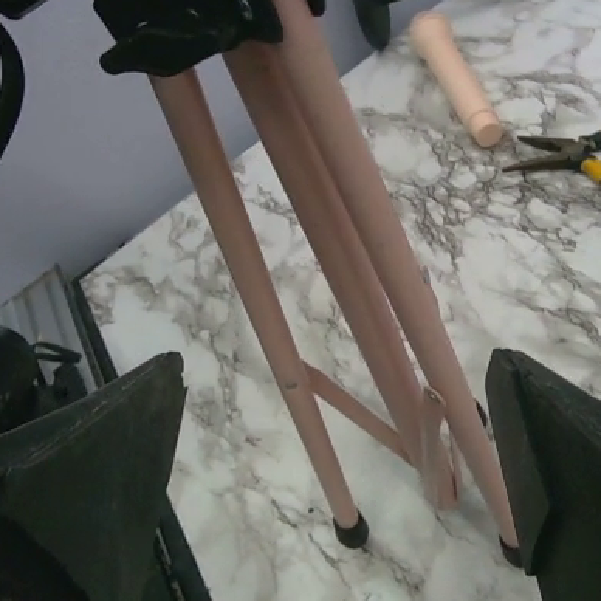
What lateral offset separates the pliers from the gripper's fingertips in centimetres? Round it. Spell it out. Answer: Right: eighteen centimetres.
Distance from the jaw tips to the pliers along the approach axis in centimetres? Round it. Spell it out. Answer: Thirty-two centimetres.
